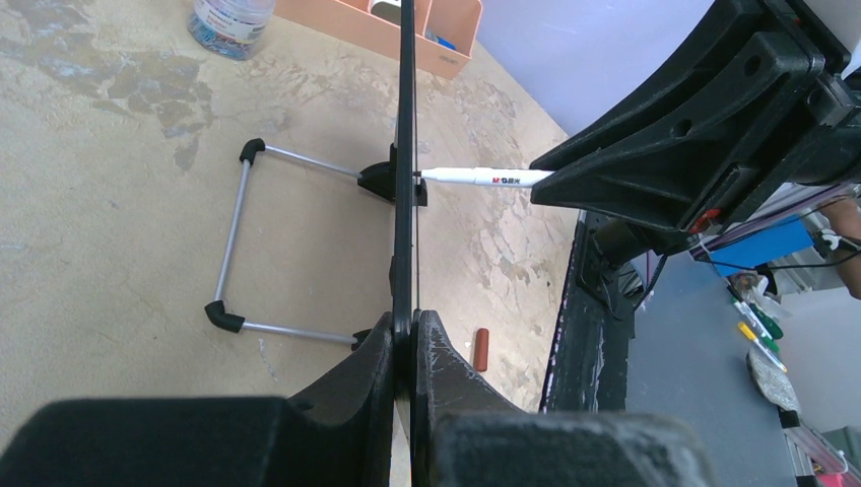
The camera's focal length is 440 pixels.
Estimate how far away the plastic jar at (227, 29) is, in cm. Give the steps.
True size ≈ 6.0 cm
Endpoints: (189, 29), (263, 29)
Size in pixels = 263 − 189 = 74 px
Depth = focal length × true size / size in pixels = 440 × 6.0 / 74 = 35.7 cm
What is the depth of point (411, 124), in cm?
17.0
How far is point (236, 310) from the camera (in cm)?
28.7
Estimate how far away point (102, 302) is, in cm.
24.4
